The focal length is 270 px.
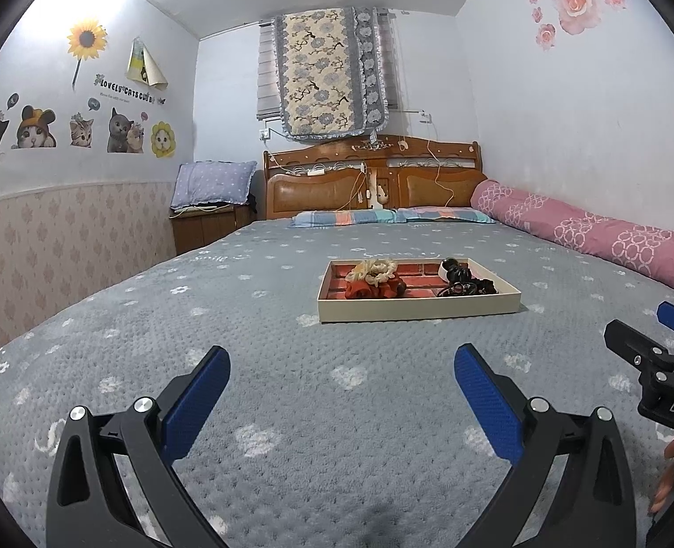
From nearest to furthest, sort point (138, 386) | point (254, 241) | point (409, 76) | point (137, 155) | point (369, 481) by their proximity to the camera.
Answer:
point (369, 481)
point (138, 386)
point (254, 241)
point (137, 155)
point (409, 76)

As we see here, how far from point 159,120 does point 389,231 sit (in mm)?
1910

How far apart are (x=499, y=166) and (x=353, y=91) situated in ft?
4.201

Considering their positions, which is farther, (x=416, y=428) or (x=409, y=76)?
(x=409, y=76)

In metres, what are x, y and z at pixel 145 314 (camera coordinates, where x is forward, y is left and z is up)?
(0.411, 0.355, -0.075)

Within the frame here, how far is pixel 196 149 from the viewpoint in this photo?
2.078 metres

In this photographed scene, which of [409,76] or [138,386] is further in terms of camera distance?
[409,76]

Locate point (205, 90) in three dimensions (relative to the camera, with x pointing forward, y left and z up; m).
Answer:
(1.911, 1.237, 1.710)

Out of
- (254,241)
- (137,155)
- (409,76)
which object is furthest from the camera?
(409,76)

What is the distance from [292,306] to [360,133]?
5.964 ft

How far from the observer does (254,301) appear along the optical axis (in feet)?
1.595

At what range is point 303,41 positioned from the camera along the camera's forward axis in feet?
5.548

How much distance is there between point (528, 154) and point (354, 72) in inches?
58.07

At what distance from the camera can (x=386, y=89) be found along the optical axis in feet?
6.001

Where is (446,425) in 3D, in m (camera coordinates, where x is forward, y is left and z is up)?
(0.193, -0.092, -0.129)

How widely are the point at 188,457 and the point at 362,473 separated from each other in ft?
0.446

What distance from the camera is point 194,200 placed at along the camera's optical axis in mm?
1810

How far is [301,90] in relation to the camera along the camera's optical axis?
182.2cm

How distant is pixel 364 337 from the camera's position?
1.147 ft

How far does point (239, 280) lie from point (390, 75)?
2.146 m

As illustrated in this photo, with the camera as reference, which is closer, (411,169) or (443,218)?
(443,218)

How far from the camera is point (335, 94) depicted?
185.0 centimetres

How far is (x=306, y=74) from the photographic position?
178.6 cm
